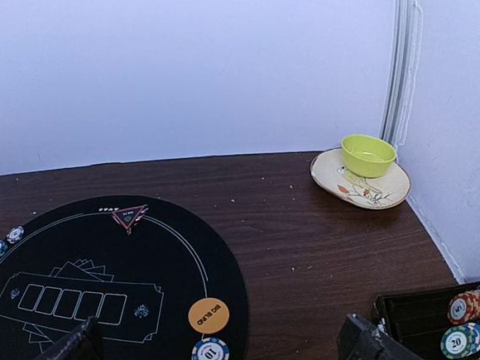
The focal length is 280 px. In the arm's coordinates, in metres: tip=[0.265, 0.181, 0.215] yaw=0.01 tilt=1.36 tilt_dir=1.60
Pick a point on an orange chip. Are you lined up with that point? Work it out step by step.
Orange chip: pixel (208, 316)
Spot straight below the gripper: below the picture
Offset right in the picture ~ -0.035 m
Offset up in the picture ~ 0.120 m
Picture right, in the arm's axes = (cos(yaw), sin(yaw)) = (cos(0.01), sin(0.01)) = (1.000, 0.010)
Picture up, in the arm's axes = (-sin(yaw), cos(yaw)) = (-0.010, 1.000)
Move = offset right * picture right + offset up * picture up = -0.035 * (1.000, 0.010) + 0.120 * (-0.010, 1.000) = (-0.036, 0.120) m
New position = tip + move = (0.265, 0.181) + (-0.036, 0.120) = (0.229, 0.301) m
Length of the move = sqrt((-0.036)**2 + 0.120**2) = 0.125 m
Lined up (within 0.02 m)? 0.125 >= 0.02, so no
